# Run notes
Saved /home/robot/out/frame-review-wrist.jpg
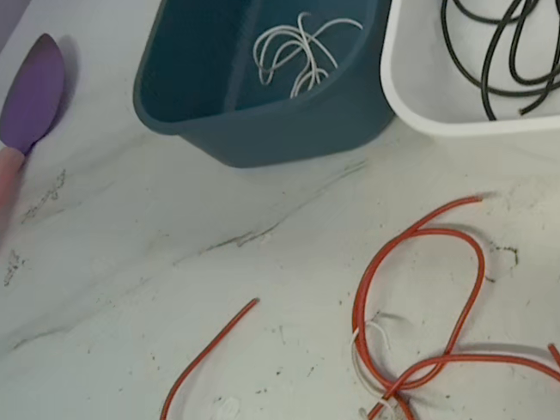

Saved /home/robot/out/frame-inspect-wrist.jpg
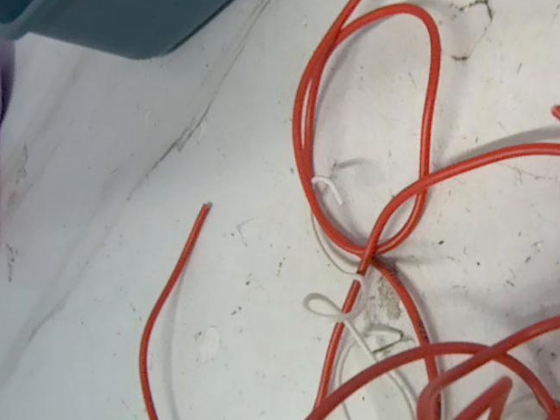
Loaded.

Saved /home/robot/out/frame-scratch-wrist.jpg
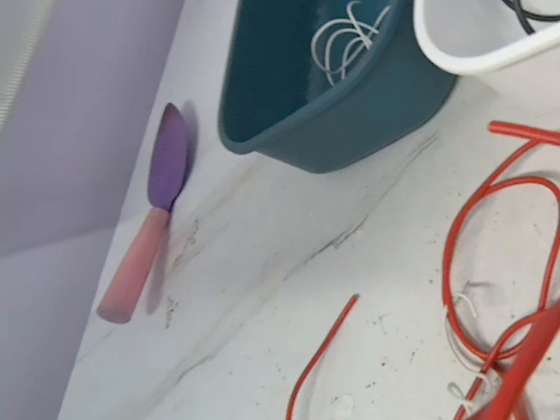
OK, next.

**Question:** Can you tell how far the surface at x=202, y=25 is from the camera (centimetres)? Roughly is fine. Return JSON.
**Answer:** {"value_cm": 70}

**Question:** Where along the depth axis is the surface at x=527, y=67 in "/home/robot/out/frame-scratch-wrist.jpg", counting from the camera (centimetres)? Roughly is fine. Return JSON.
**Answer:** {"value_cm": 21}

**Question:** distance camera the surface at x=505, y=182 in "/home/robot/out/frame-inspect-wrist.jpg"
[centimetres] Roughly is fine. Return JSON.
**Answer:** {"value_cm": 16}

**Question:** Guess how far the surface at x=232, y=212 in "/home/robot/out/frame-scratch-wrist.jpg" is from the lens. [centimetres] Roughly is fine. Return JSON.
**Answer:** {"value_cm": 49}

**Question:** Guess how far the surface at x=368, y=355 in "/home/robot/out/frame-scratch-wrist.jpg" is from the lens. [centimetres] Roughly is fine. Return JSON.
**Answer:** {"value_cm": 31}

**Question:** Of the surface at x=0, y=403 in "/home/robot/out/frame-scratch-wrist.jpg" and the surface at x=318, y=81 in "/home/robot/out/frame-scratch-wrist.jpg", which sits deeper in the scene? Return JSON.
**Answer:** {"value": "surface at x=0, y=403 in \"/home/robot/out/frame-scratch-wrist.jpg\""}

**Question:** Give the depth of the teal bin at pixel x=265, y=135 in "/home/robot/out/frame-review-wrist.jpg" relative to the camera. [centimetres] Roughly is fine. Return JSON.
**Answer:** {"value_cm": 34}

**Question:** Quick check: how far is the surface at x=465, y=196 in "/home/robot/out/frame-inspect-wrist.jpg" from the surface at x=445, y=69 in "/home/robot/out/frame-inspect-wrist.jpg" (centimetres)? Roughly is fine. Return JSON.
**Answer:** {"value_cm": 4}

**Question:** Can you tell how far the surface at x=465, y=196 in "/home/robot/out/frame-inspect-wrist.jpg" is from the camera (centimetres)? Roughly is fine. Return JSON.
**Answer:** {"value_cm": 17}

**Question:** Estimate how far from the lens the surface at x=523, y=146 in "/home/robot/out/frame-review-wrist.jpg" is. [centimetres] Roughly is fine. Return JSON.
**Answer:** {"value_cm": 24}

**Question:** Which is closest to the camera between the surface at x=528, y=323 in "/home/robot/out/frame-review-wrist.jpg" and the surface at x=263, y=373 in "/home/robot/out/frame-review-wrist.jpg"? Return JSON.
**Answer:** {"value": "surface at x=528, y=323 in \"/home/robot/out/frame-review-wrist.jpg\""}

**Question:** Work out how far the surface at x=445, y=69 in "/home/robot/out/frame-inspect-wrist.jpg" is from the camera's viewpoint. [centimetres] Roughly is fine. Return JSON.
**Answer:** {"value_cm": 19}

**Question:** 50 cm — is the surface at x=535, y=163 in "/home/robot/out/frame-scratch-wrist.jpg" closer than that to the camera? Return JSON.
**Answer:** {"value": true}

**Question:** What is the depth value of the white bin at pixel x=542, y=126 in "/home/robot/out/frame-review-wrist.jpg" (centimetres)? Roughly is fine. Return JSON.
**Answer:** {"value_cm": 22}

